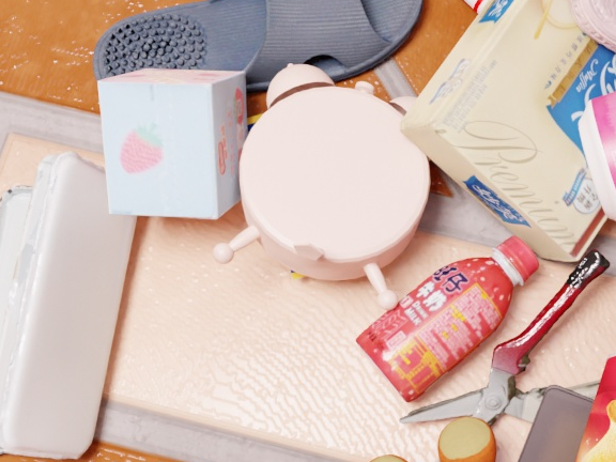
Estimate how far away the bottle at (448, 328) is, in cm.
69.8
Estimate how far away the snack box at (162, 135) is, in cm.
69.6
